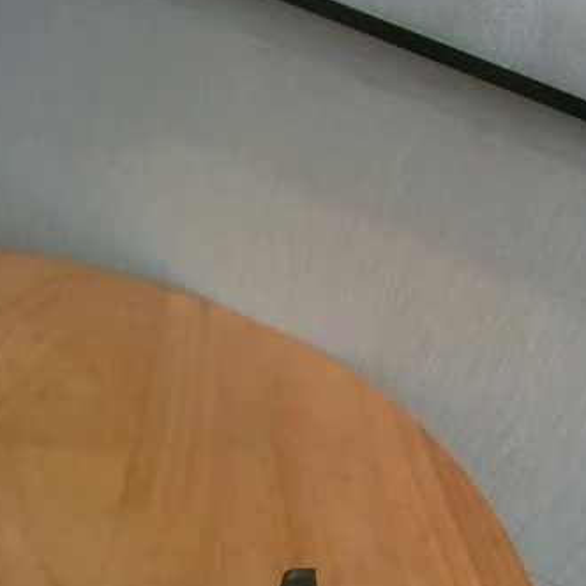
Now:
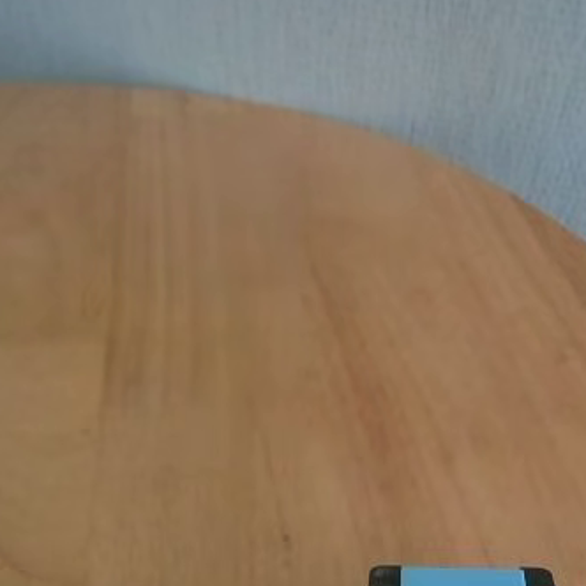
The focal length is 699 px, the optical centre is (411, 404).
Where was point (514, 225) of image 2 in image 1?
[416, 445]
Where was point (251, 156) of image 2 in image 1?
[246, 358]
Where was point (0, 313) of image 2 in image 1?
[61, 426]
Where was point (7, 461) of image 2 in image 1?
[56, 520]
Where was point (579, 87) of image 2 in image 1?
[478, 366]
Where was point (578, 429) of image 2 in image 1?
[423, 582]
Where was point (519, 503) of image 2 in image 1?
out of view
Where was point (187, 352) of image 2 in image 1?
[182, 479]
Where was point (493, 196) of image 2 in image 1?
[406, 423]
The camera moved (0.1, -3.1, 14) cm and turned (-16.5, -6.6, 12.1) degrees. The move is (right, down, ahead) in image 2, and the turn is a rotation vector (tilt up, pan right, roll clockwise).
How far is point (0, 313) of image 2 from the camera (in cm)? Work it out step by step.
Match in image 1: (61, 426)
Lens distortion: small
Without the rotation = (61, 426) rotated by (16.5, 6.6, -12.1) degrees = (142, 290)
Disparity in x = 142 - 0 = 142 px
Pixels from centre = 142 - 411 = -269 px
Depth = (focal length × move right - pixels from centre × move ahead) / disparity = (699 × 0.1 - (-269) × 14) / 142 = (69.9 - (-3766)) / 142 = 3835.9 / 142 = 27.0 cm
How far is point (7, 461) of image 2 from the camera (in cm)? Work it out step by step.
Match in image 1: (56, 520)
Lens distortion: small
Without the rotation = (56, 520) rotated by (16.5, 6.6, -12.1) degrees = (167, 377)
Disparity in x = 167 - 7 = 160 px
Pixels from centre = 167 - 411 = -244 px
Depth = (focal length × move right - pixels from centre × move ahead) / disparity = (699 × 0.1 - (-244) × 14) / 160 = (69.9 - (-3416)) / 160 = 3485.9 / 160 = 21.8 cm
